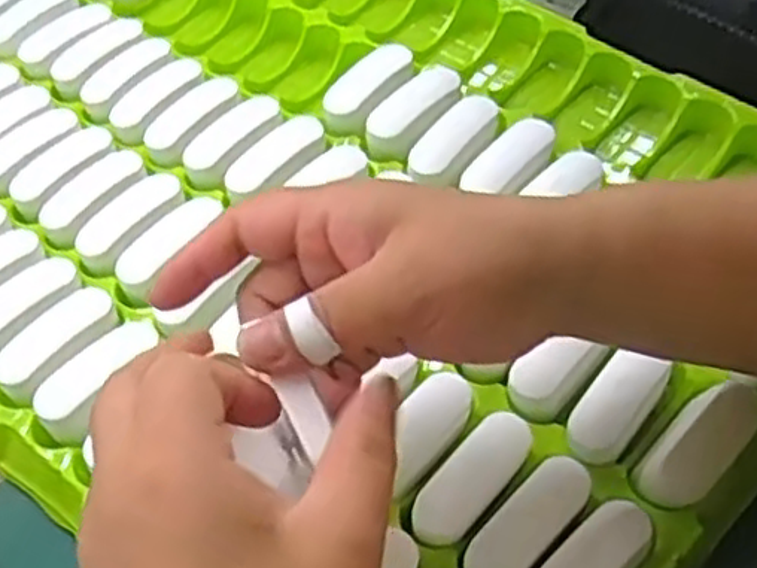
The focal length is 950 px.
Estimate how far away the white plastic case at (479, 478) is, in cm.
40.8
